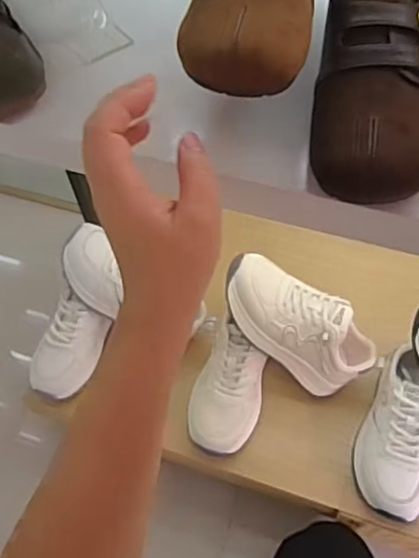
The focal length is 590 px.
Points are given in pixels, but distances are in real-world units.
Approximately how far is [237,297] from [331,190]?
1.391ft

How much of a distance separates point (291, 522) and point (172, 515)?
17.4cm

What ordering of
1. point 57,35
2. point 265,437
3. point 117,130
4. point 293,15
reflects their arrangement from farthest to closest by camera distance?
point 265,437 > point 57,35 > point 293,15 > point 117,130

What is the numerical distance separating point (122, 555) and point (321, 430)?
21.43 inches

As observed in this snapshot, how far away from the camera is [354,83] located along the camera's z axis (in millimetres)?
357

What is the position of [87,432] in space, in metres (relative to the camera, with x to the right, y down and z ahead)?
(-0.068, 0.084, 0.353)

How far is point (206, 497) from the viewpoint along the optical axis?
0.94 m

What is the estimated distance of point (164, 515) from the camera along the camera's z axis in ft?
3.04

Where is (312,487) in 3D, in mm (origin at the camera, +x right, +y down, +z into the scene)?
(138, 269, 832)

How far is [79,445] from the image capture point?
0.35 m

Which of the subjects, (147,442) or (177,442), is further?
(177,442)

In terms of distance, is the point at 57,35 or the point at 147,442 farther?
the point at 57,35

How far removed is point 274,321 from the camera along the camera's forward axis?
784 mm

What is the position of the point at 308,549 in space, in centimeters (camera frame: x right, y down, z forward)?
(12.7, 33.4, 80.6)

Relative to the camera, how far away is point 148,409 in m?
0.36

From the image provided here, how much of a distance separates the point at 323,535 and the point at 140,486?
0.53m

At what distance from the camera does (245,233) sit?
1005 millimetres

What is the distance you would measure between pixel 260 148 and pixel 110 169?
16.8cm

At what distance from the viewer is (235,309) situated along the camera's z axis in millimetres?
786

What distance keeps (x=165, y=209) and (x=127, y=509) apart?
181 millimetres

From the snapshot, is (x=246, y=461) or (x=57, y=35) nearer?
(x=57, y=35)

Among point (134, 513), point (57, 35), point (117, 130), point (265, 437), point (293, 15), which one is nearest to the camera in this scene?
point (117, 130)

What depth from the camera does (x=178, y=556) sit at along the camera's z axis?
0.90 m
